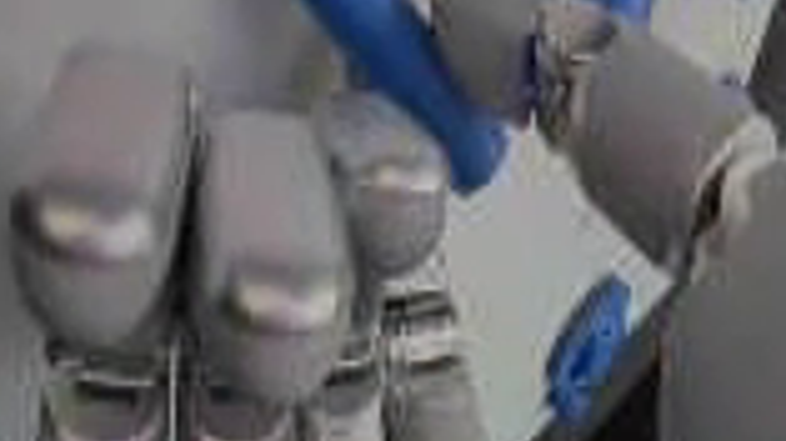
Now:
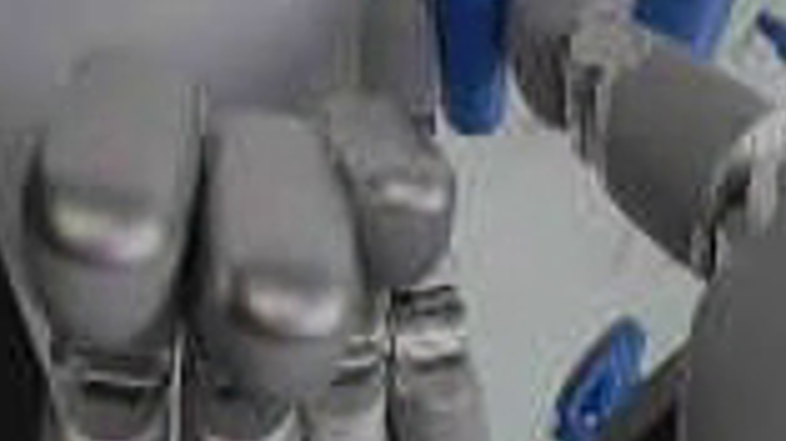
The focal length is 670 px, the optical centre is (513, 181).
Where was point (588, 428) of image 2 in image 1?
[579, 390]
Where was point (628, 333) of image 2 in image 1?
[612, 288]
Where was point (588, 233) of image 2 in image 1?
[551, 202]
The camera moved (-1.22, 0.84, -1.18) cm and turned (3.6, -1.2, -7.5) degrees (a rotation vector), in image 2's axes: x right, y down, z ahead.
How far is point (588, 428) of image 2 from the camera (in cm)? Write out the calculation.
Same point in image 1: (579, 390)
Lens distortion: too large to triangulate
Depth by eye ≈ 37.3 cm
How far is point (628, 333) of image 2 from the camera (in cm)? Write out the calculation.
Same point in image 1: (612, 288)
Lens distortion: too large to triangulate
Depth by eye ≈ 35.5 cm
